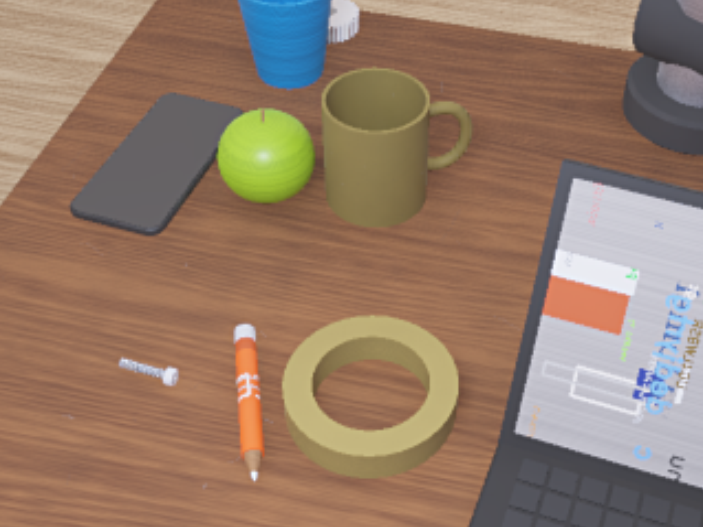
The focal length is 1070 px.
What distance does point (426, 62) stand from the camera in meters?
0.98

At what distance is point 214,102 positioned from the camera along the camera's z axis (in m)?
0.93

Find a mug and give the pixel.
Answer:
(382, 162)

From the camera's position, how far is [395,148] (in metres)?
0.78

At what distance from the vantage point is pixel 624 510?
0.64 metres

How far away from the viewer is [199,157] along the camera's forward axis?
87.8cm

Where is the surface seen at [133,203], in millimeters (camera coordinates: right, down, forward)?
(-166, -46, 841)

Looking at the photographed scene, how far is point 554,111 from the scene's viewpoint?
92.8cm

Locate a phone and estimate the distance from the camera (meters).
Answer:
(155, 166), 0.871 meters

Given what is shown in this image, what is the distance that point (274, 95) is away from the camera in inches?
37.33

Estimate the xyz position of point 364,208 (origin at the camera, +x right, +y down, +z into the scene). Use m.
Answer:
(0.010, -0.042, 0.816)

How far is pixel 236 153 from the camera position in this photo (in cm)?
80.6
